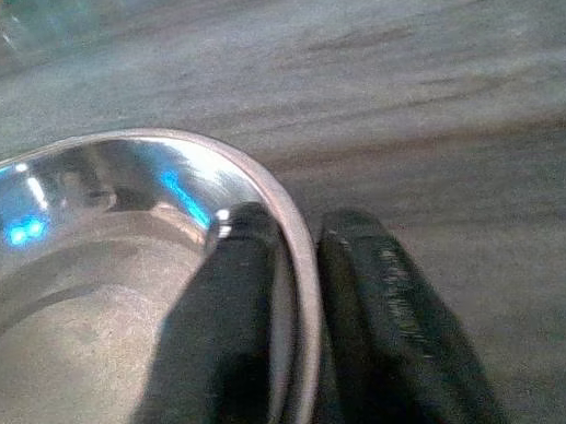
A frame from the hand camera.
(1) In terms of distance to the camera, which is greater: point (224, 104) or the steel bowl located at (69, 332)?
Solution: point (224, 104)
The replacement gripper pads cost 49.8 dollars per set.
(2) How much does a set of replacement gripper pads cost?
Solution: A set of replacement gripper pads costs 49.8 dollars.
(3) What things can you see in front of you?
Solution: Shiny metal bowl, black gripper fingers, streaked grey surface
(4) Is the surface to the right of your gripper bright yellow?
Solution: No, it's greyish-brown.
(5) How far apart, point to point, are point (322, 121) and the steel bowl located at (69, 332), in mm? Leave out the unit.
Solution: 111
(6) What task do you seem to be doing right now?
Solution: Gripping a metal bowl by its rim
